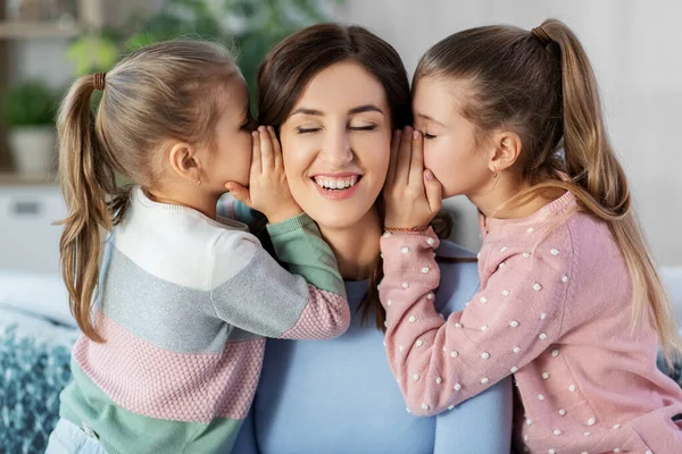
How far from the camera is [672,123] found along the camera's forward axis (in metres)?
4.01

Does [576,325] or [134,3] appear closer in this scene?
[576,325]

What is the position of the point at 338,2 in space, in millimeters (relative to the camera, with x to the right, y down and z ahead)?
(-13, -1044, 4414)

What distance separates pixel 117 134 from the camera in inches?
54.6

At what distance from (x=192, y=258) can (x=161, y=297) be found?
3.2 inches

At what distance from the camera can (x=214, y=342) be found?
1.35 m

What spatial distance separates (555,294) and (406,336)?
21 cm

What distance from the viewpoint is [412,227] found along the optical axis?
4.58ft

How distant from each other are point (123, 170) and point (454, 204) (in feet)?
8.02

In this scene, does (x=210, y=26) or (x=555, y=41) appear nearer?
(x=555, y=41)

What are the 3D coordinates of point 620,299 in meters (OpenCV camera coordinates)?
(0.41, 0.11, 1.39)

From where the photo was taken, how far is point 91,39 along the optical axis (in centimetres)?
416

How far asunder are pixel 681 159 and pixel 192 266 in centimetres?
319

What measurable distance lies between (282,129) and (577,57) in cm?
44

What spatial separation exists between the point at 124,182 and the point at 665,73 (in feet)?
10.0

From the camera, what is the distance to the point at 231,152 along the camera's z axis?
1.38m

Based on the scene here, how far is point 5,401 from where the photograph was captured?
1.67m

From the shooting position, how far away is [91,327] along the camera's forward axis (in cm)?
144

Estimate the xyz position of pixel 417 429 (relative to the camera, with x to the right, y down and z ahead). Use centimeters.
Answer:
(11, 30, 139)

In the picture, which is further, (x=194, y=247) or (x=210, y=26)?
(x=210, y=26)

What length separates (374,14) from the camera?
15.3ft
